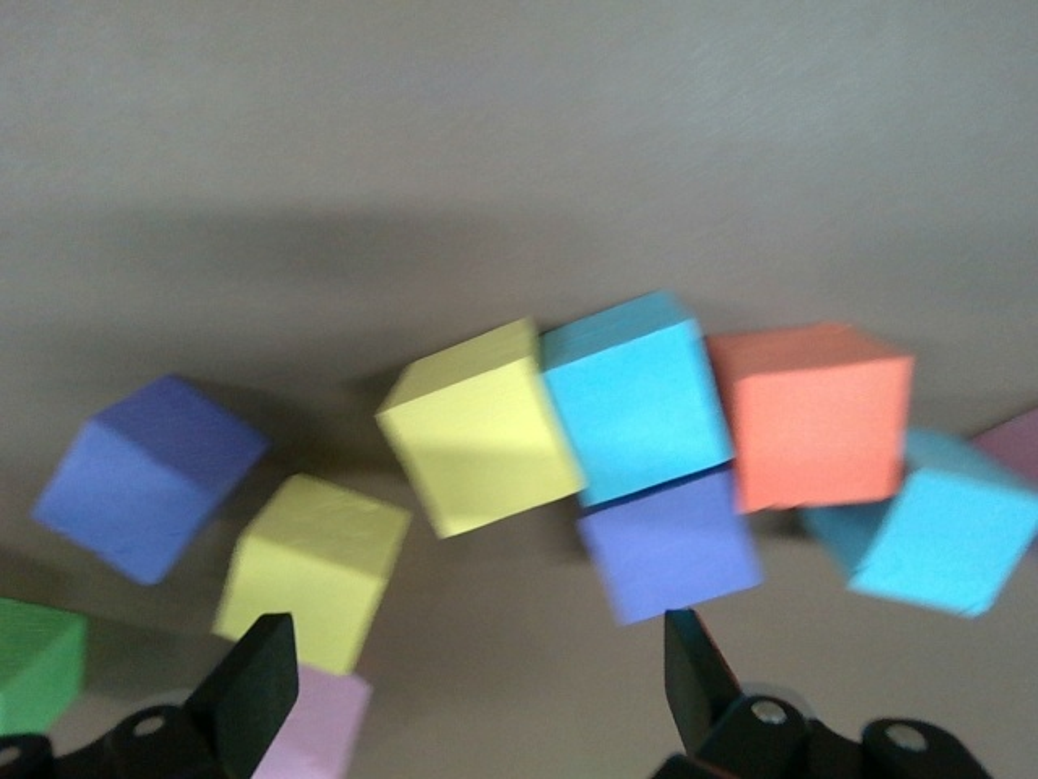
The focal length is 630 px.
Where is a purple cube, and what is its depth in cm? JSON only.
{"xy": [672, 547], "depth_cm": 26.3}
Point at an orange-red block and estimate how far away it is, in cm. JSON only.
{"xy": [816, 393], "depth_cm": 23.8}
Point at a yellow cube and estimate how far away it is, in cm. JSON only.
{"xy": [466, 417], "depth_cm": 24.0}
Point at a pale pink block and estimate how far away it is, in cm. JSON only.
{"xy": [312, 747], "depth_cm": 31.6}
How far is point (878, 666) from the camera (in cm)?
35.1
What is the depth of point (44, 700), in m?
0.339
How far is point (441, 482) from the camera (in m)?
0.249
